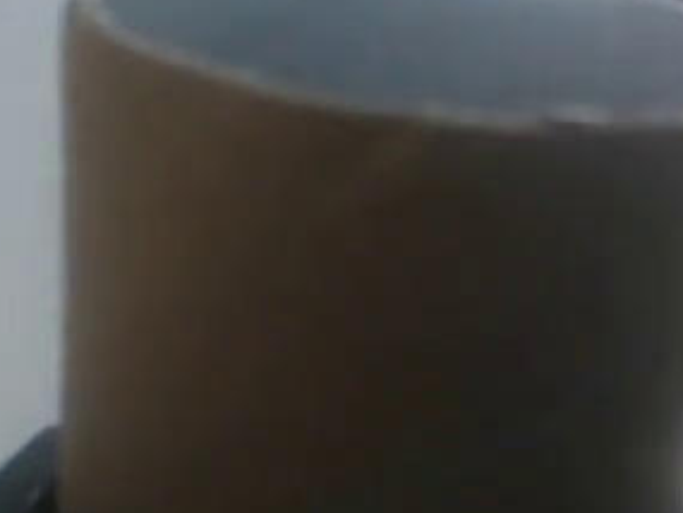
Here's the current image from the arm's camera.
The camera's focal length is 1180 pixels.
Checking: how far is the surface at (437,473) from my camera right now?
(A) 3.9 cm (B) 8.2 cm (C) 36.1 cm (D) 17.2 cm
B
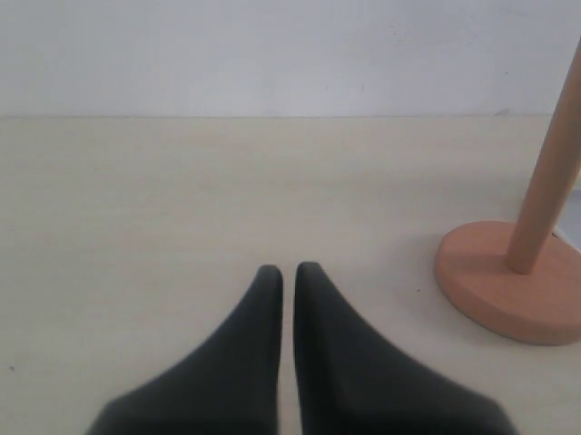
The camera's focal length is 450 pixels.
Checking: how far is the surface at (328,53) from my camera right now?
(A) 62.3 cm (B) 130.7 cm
A
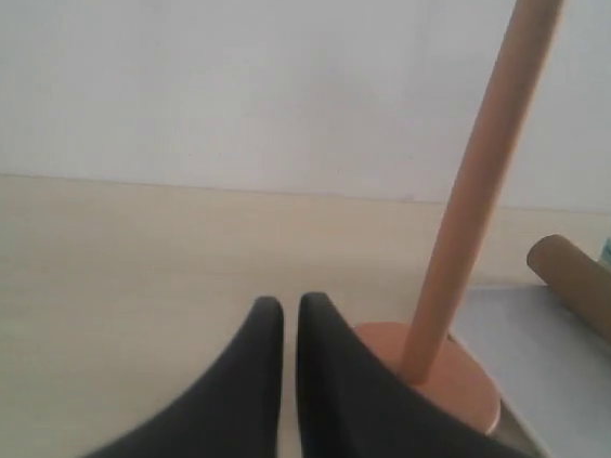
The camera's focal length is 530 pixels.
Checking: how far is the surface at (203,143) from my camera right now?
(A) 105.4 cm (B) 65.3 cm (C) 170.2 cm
B
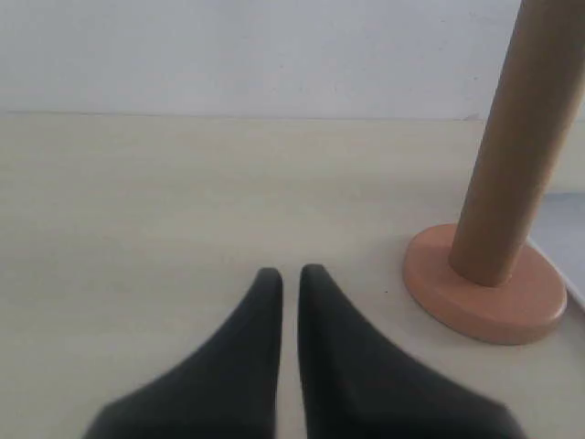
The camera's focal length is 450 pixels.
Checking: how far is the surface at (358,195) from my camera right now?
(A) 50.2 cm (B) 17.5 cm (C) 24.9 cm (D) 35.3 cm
A
